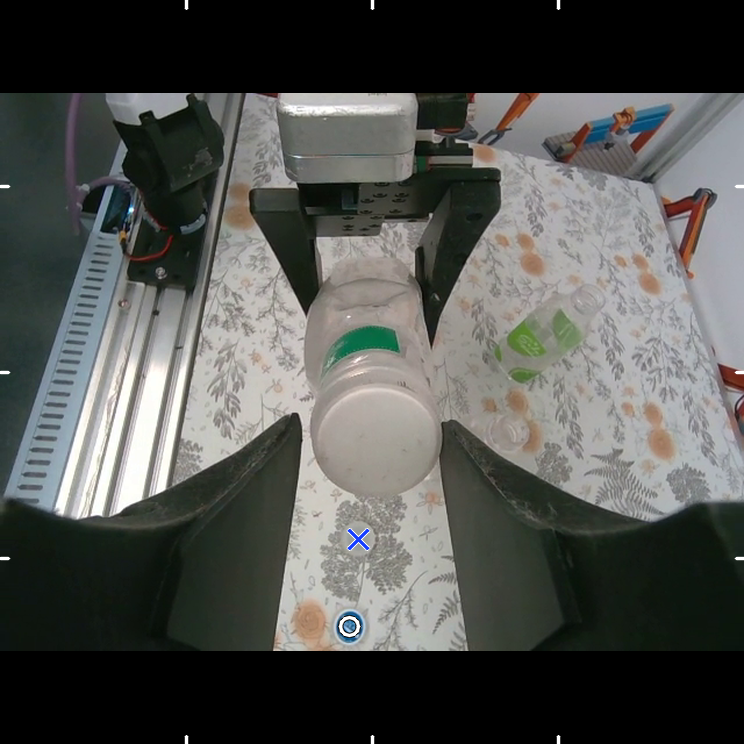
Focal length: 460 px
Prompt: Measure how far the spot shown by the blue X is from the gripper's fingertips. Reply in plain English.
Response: My estimate: 32.5 cm.

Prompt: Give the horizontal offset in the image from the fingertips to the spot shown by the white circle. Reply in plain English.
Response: Just about 2.1 cm to the left.

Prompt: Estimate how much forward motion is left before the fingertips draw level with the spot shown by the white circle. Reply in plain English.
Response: Close to 0.6 cm.

